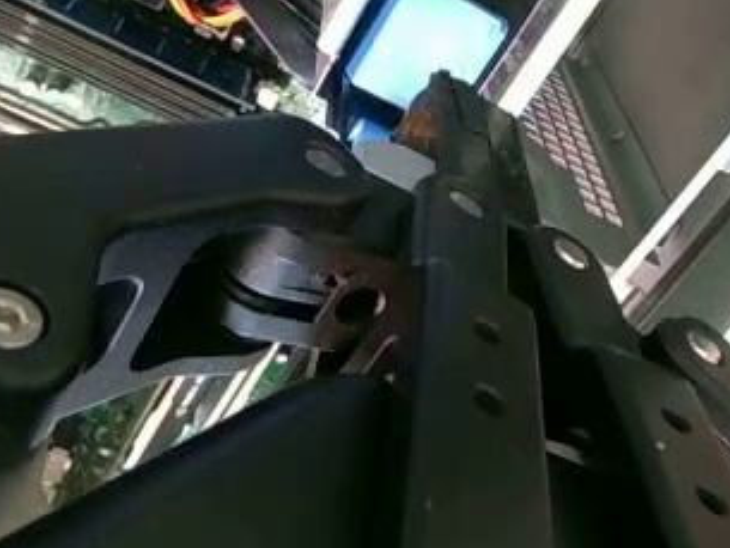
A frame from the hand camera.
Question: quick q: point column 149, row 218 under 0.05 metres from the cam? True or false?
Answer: False.

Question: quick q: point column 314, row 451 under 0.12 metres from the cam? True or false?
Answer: True.

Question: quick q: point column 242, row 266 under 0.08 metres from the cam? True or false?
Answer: False.

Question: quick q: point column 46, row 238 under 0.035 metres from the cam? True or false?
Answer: False.

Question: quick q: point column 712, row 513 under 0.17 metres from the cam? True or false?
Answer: True.

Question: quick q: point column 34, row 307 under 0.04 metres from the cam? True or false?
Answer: False.

